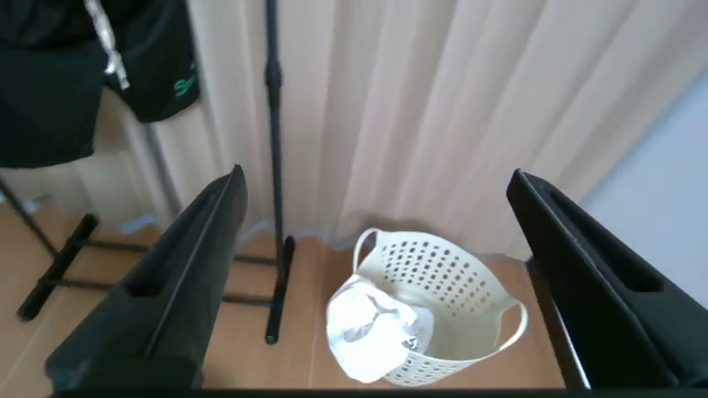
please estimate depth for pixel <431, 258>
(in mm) About 1120mm.
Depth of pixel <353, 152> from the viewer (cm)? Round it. It's about 108cm away.
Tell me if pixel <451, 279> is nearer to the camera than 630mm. No.
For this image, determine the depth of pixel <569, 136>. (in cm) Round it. It's about 99cm away.
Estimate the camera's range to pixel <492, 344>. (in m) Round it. About 0.91m from the camera.
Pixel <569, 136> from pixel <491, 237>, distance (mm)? About 482mm, straight-line.
